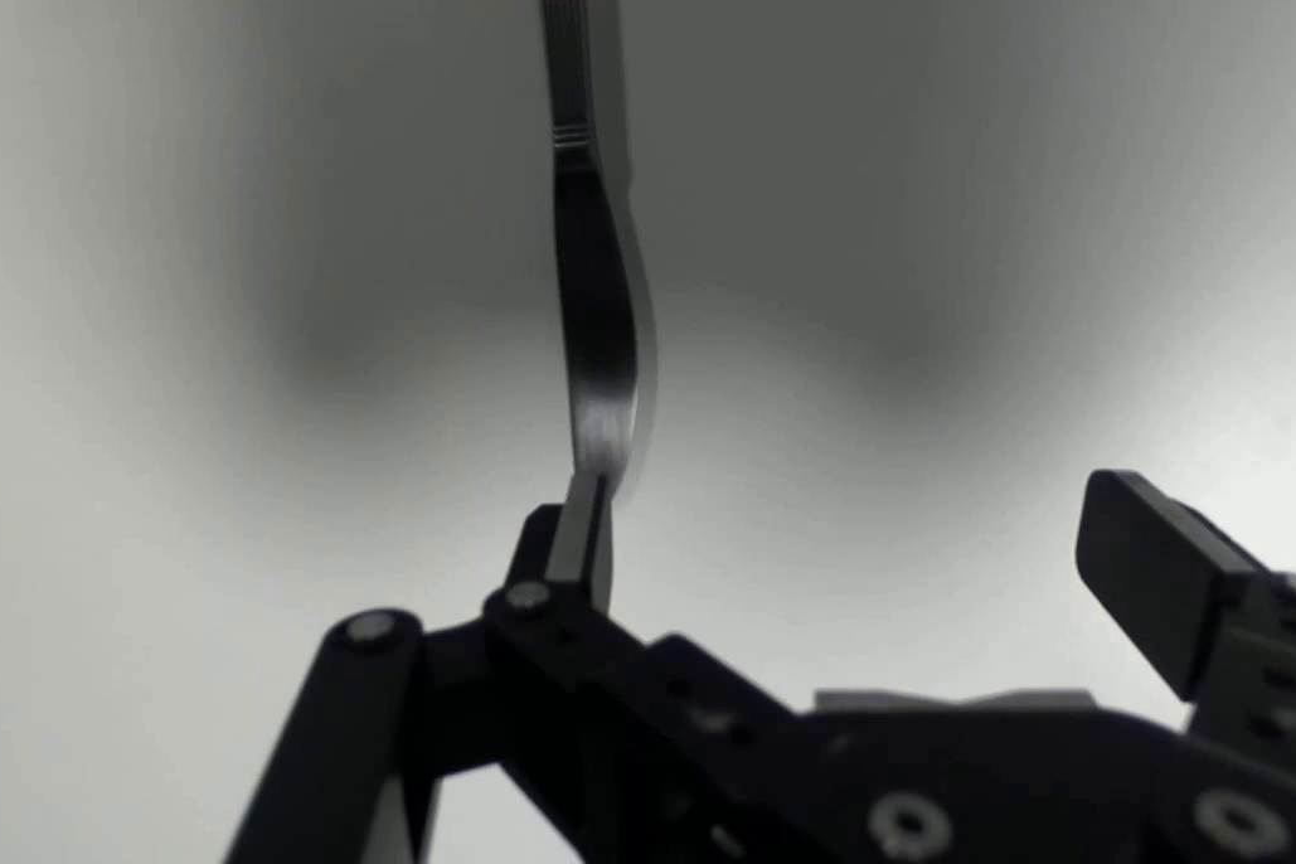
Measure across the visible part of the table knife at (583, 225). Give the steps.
Physical size ≈ 1.9 cm
Opposite edges: (556, 228), (630, 221)
Apparent size = √((630 − 556)² + (228 − 221)²) = 74 px
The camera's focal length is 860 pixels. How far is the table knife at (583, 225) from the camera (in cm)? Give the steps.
Depth = focal length × physical size ÷ apparent size = 860 × 1.9 ÷ 74 = 22.1 cm
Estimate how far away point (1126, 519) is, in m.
0.14
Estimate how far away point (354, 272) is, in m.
0.24
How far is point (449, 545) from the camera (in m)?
0.26
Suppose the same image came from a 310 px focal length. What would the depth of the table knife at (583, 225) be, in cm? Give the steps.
Depth = focal length × physical size ÷ apparent size = 310 × 1.9 ÷ 74 = 8.0 cm
